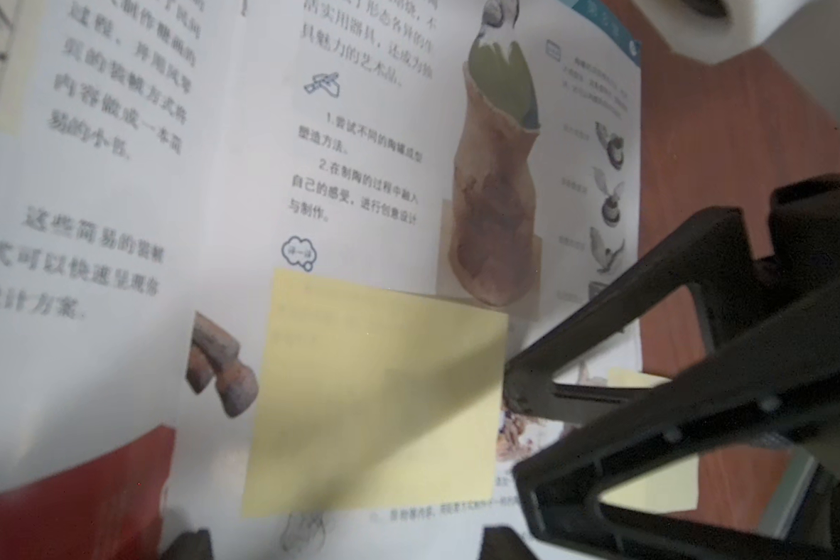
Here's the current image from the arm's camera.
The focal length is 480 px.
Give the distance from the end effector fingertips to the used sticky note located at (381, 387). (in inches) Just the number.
1.4
